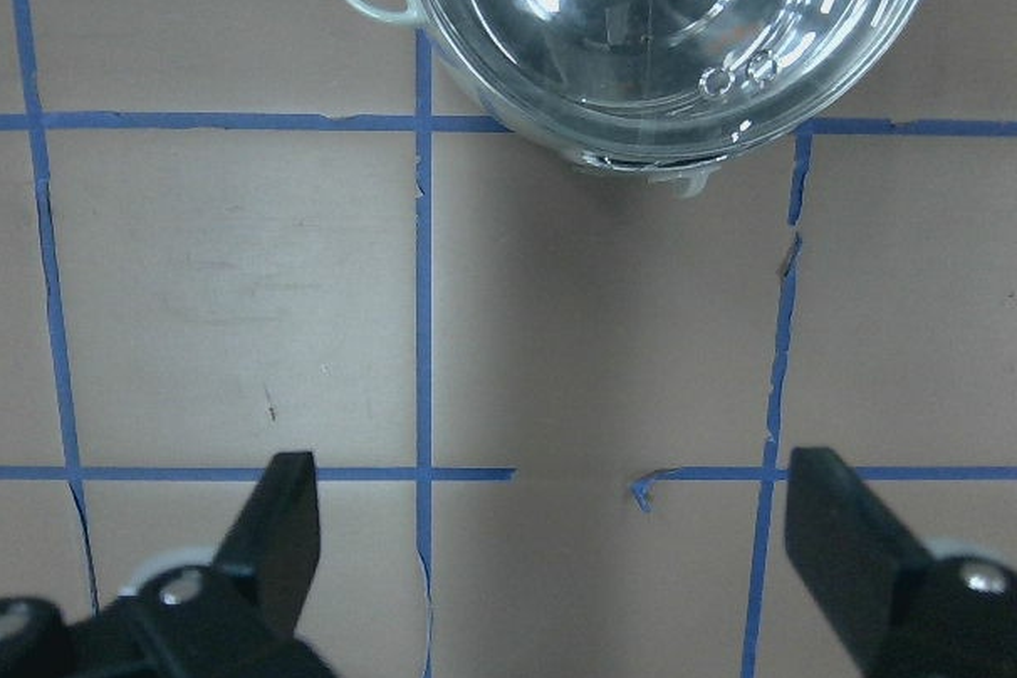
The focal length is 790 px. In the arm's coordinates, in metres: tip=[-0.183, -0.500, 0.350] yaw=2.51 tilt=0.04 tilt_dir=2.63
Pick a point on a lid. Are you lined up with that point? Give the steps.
Lid: pixel (660, 20)
Where the gripper would land: (501, 231)
Error right in the image: about 0.090 m
Error up in the image: about 0.121 m
Image right, in the arm's axes = (cos(yaw), sin(yaw)) = (cos(2.51), sin(2.51)) = (-0.807, 0.590)
Image up, in the arm's axes = (-sin(yaw), cos(yaw)) = (-0.590, -0.807)
Move = error right * image right + error up * image up = 0.090 * (-0.807, 0.590) + 0.121 * (-0.590, -0.807) = (-0.144, -0.045) m
Target = tip + move = (-0.183, -0.500) + (-0.144, -0.045) = (-0.327, -0.545) m
Distance to move = sqrt((-0.144)^2 + (-0.045)^2) = 0.151 m
Lined up (within 0.02 m)? 0.151 >= 0.02, so no
